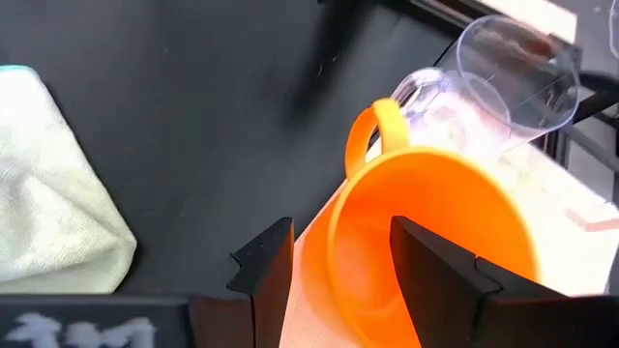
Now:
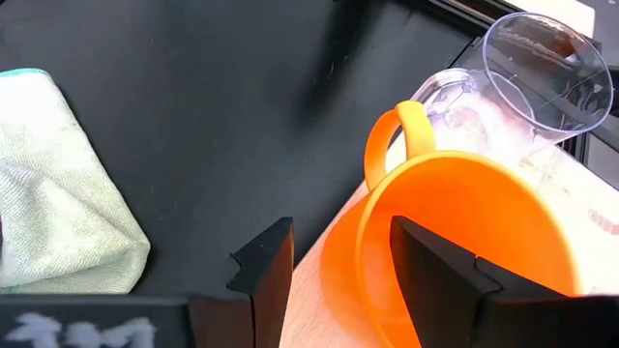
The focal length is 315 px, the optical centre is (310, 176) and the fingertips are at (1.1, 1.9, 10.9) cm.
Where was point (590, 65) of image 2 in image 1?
[560, 67]
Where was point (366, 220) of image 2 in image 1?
[338, 215]
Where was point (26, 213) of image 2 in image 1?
[9, 209]
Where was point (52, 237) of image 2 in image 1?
[36, 234]
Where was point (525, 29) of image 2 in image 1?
[497, 33]
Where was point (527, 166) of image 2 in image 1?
[505, 164]
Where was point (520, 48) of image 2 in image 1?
[495, 51]
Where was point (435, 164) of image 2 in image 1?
[408, 160]
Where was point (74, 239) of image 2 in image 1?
[59, 236]
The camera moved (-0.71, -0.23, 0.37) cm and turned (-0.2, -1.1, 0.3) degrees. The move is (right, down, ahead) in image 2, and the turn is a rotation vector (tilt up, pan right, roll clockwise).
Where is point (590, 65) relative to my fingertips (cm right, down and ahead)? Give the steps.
Same point in image 1: (560, 67)
Lens distortion: small
Without the rotation = (560, 67) rotated by (0.2, 1.1, -0.3) degrees = (570, 63)
Parallax in x = 570 - 590 = -20 px
Pixels from centre = 570 - 310 = 260 px
Depth = (focal length × move right - pixels from centre × move ahead) / parallax = (315 × (-0.71) - 260 × 0.37) / (-20) = (-223.65 - 96.2) / (-20) = -319.85 / (-20) = 16.0 cm
Right of the camera ≈ 14.4 cm
Down from the camera ≈ -5.7 cm
From the fingertips = (right, down, depth) - fingertips = (14.4, -5.7, 16.0) - (1.1, 1.9, 10.9) = (13.3, -7.6, 5.1) cm
If I closed now, would that point be between the fingertips? no
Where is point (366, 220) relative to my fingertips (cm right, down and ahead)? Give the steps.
Same point in image 1: (338, 215)
Lens distortion: small
Without the rotation = (338, 215) rotated by (0.2, 1.1, -0.3) degrees = (344, 214)
Parallax in x = 344 - 366 = -22 px
Pixels from centre = 344 - 310 = 34 px
Depth = (focal length × move right - pixels from centre × move ahead) / parallax = (315 × (-0.71) - 34 × 0.37) / (-22) = (-223.65 - 12.58) / (-22) = -236.23 / (-22) = 10.7 cm
Right of the camera = (x - centre x) × depth / focal length = (366 - 310) × 10.7 / 315 = 1.9 cm
Down from the camera = (y - centre y) × depth / focal length = (220 - 176) × 10.7 / 315 = 1.5 cm
From the fingertips = (right, down, depth) - fingertips = (1.9, 1.5, 10.7) - (1.1, 1.9, 10.9) = (0.8, -0.4, -0.2) cm
If I closed now, would that point be between the fingertips? yes
